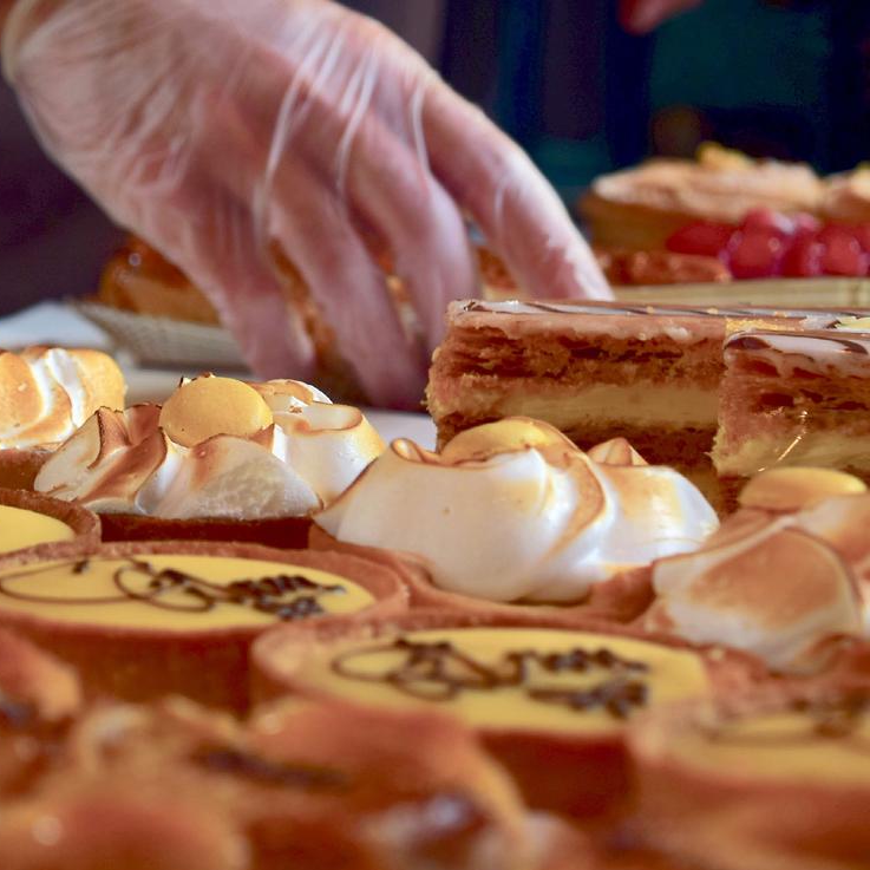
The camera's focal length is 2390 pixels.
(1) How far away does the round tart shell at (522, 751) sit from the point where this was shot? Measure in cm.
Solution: 36.6
